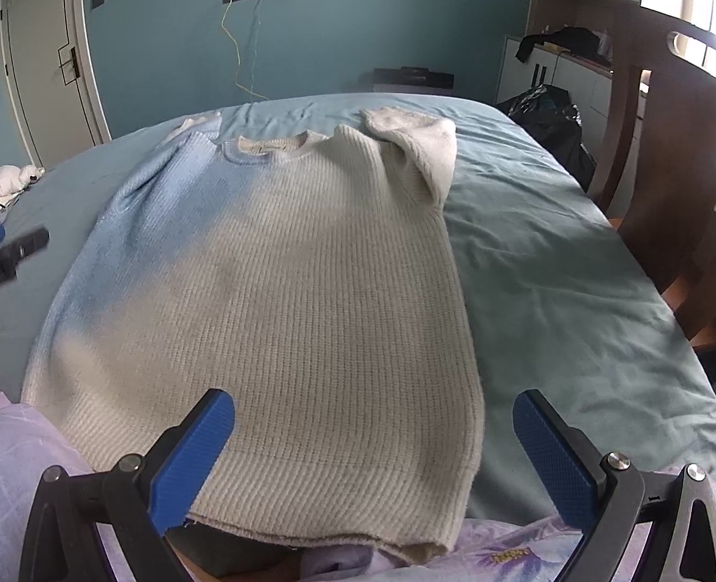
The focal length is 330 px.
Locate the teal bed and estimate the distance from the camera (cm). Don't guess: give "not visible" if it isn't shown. (559, 277), 33.3 centimeters
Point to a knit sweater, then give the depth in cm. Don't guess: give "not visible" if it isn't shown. (287, 299), 29.3 centimeters
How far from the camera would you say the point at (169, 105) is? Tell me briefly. Roughly 133.8 centimeters from the viewpoint.
